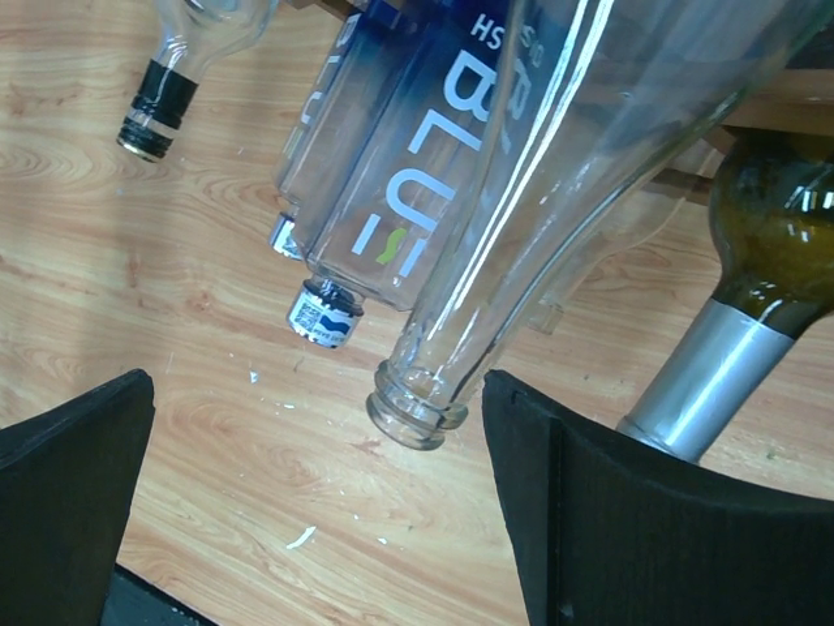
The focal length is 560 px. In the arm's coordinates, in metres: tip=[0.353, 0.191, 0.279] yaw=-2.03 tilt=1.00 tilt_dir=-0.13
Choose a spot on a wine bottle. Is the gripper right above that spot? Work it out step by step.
Wine bottle: at (802, 211)
Going straight down, the gripper lands at: (369, 376)
Gap right in the picture ≈ 0.125 m
Gap up in the picture ≈ 0.053 m
Picture right, in the arm's axes = (cos(yaw), sin(yaw)) = (cos(-2.03), sin(-2.03)) = (-0.443, -0.896)
Picture up, in the arm's axes = (-sin(yaw), cos(yaw)) = (0.896, -0.443)
Move = gap right × picture right + gap up × picture up = 0.125 × (-0.443, -0.896) + 0.053 × (0.896, -0.443) = (-0.008, -0.135) m
Goal = tip + move = (0.353, 0.191) + (-0.008, -0.135) = (0.345, 0.056) m
Length of the move = √((-0.008)² + (-0.135)²) = 0.135 m
Lined up (within 0.02 m)? 0.135 ≥ 0.02, so no
